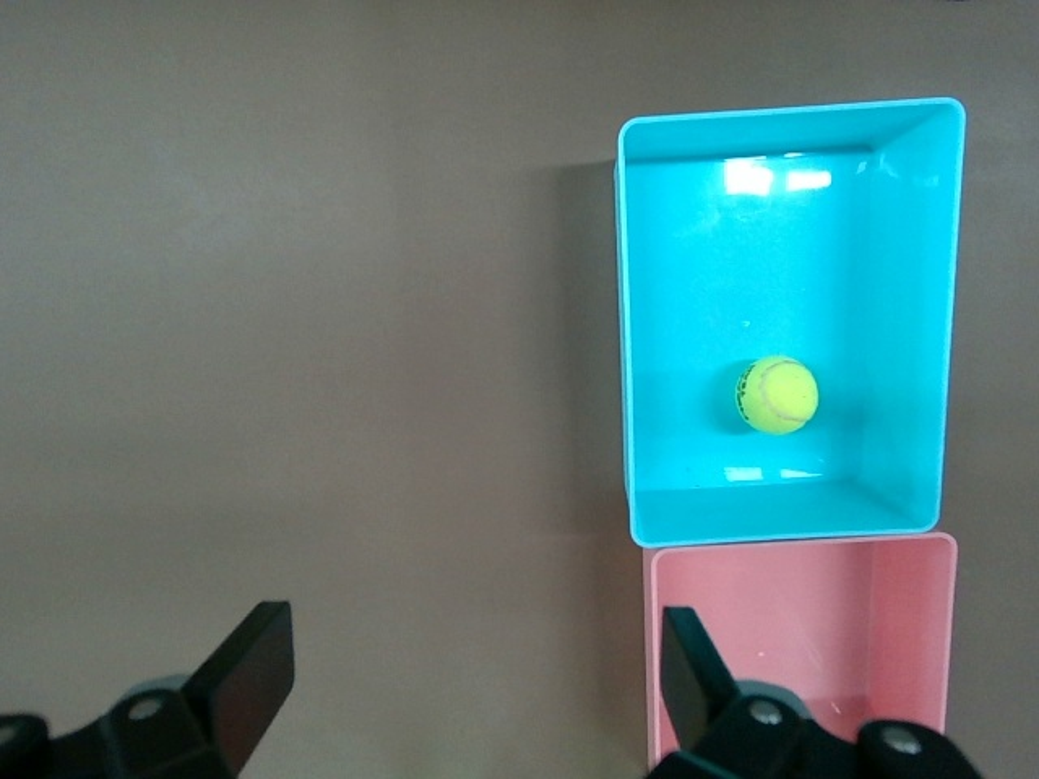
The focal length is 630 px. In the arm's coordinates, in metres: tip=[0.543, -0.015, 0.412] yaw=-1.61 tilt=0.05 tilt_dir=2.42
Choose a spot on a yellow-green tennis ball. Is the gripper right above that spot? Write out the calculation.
Yellow-green tennis ball: pixel (776, 393)
Going straight down, the gripper lands at: (521, 388)
Error right in the picture ~ 0.209 m
Error up in the picture ~ 0.002 m
Picture right, in the arm's axes = (cos(yaw), sin(yaw)) = (cos(-1.61), sin(-1.61)) = (-0.039, -0.999)
Picture up, in the arm's axes = (-sin(yaw), cos(yaw)) = (0.999, -0.039)
Move = error right * picture right + error up * picture up = 0.209 * (-0.039, -0.999) + 0.002 * (0.999, -0.039) = (-0.006, -0.209) m
Goal = tip + move = (0.543, -0.015) + (-0.006, -0.209) = (0.537, -0.224) m
Distance to move = sqrt((-0.006)**2 + (-0.209)**2) = 0.209 m
Lined up (within 0.02 m)? 0.209 >= 0.02, so no
